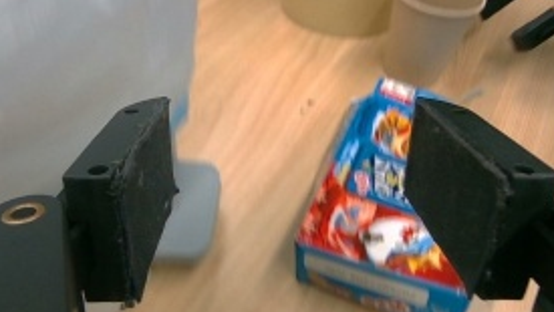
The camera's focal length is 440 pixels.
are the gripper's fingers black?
yes, both of the gripper's fingers are black.
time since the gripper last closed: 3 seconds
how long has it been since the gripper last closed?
3 seconds
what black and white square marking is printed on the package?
a qr code
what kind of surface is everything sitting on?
it's a light wood-grain tabletop.
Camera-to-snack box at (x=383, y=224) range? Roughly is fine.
26 cm
